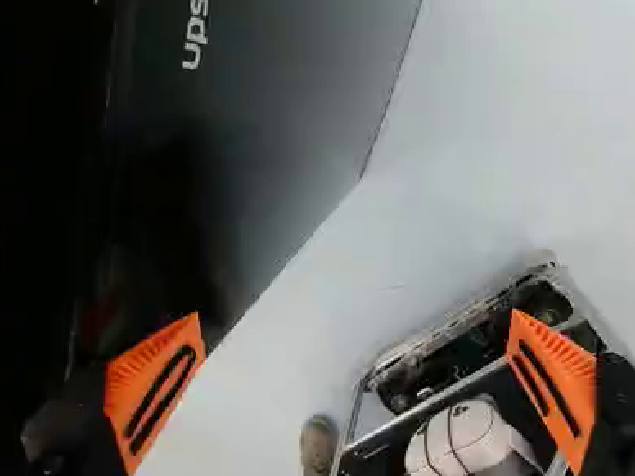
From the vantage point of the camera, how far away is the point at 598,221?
2.506ft

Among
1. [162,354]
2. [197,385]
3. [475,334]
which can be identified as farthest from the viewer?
[197,385]

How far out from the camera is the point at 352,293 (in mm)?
979

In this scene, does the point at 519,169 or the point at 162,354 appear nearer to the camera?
the point at 162,354

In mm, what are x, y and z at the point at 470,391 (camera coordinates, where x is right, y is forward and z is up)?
(254, 626, -256)

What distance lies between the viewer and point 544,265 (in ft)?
2.527

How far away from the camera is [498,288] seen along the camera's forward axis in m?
0.841

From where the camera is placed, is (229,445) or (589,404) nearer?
(589,404)

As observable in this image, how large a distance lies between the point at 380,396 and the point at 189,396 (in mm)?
634

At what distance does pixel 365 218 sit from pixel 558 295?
43.2cm

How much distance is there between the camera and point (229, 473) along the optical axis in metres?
1.319

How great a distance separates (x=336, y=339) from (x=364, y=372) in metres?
0.121

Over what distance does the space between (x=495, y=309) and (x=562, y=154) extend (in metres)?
0.350

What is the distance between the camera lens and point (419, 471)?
548 millimetres

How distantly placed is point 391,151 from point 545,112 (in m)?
0.313

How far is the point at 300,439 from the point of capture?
1192mm

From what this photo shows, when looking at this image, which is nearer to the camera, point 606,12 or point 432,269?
point 606,12

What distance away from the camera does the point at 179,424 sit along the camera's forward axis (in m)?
1.291

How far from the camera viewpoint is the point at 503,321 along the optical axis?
2.612 feet

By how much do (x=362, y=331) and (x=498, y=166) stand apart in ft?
1.712

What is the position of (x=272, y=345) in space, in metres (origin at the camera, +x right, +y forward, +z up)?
(-0.122, 1.098, -0.300)

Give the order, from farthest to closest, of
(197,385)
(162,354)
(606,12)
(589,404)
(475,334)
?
(197,385)
(475,334)
(606,12)
(162,354)
(589,404)

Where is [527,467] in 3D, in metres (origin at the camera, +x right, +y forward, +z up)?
(0.287, 0.506, -0.314)
